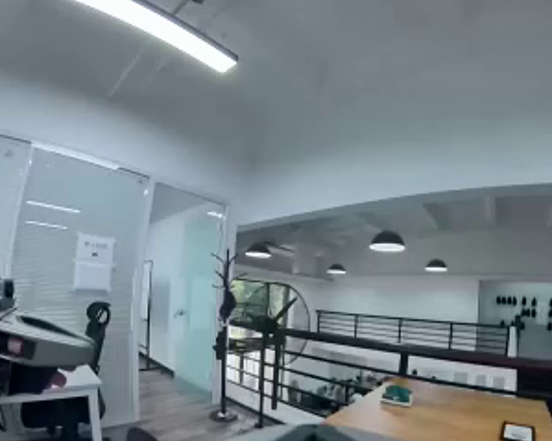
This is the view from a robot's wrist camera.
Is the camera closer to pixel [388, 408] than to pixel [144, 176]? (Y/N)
Y
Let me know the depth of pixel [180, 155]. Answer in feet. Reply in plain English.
Maybe 9.8 ft.
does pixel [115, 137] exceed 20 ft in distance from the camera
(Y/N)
N
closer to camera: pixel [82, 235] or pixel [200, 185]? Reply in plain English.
Going with pixel [82, 235].
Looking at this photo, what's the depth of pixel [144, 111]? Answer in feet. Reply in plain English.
Roughly 9.1 ft from the viewpoint.
